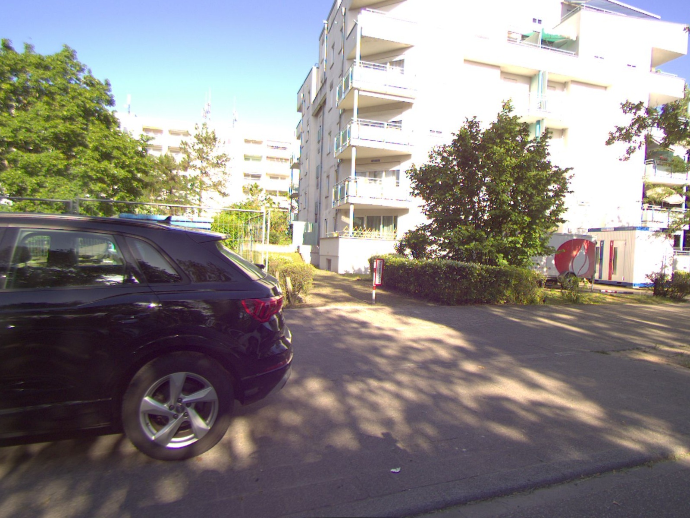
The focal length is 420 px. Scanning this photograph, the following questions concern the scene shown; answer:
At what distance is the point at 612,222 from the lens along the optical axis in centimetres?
2626

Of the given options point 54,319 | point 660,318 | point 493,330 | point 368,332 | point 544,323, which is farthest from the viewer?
point 660,318

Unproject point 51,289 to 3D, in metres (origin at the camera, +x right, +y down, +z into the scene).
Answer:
(-1.80, 0.18, 2.66)

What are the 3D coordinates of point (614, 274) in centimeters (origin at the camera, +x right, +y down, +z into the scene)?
(1384, 77, 2139)

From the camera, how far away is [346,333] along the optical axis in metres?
6.67

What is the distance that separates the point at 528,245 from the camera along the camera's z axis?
1247 cm

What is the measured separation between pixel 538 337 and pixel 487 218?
6132 millimetres

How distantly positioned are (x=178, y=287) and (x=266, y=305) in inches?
26.1

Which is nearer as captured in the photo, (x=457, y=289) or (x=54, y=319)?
(x=54, y=319)

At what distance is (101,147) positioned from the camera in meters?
20.5

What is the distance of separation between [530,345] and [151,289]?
18.4ft

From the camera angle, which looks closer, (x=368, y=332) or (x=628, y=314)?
(x=368, y=332)

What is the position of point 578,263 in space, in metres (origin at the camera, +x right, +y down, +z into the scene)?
(9.14, 0.18, 16.39)

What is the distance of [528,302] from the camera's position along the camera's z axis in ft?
35.4

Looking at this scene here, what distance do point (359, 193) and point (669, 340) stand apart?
1566cm

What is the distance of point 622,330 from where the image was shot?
7.85m

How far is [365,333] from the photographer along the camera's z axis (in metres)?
6.76

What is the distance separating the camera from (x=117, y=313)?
2.62 metres

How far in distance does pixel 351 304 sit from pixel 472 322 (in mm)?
2686

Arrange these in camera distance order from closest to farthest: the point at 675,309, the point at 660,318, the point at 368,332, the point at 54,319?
the point at 54,319, the point at 368,332, the point at 660,318, the point at 675,309

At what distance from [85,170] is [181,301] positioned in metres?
20.1

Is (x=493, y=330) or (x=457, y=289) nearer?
(x=493, y=330)

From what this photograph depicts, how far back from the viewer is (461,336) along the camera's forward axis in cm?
680
